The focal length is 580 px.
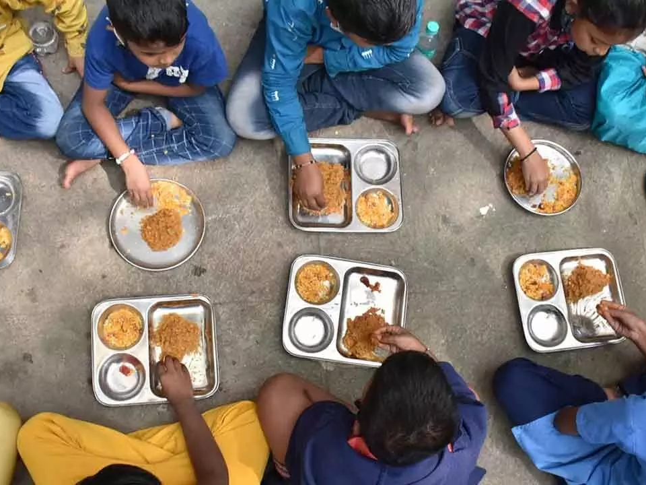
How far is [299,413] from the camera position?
2.28m

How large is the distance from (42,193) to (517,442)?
244 cm

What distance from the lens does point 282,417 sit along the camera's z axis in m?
2.29

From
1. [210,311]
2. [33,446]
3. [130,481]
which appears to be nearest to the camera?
[130,481]

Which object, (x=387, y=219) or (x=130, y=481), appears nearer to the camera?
(x=130, y=481)

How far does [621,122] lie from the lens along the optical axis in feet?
9.39

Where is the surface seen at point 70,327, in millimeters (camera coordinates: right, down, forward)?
(-1108, 373, 2494)

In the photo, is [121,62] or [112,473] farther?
[121,62]

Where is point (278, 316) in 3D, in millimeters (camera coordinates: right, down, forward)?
(-203, 339, 2647)

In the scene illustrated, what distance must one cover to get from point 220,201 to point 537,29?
157 centimetres

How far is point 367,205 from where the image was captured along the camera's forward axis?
276 cm

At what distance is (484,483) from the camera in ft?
8.76

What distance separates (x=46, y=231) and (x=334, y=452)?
5.32 feet

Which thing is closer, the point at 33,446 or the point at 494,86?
the point at 33,446

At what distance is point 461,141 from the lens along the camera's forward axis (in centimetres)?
299

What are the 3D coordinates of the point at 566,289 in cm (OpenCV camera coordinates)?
(117, 23, 283)

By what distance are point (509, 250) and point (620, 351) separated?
72cm

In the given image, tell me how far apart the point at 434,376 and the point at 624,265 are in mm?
1758

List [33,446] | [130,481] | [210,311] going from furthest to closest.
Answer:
[210,311]
[33,446]
[130,481]

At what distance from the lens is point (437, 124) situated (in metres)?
2.95

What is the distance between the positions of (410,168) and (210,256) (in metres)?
1.09

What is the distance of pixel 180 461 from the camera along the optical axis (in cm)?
218

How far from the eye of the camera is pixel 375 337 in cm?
252
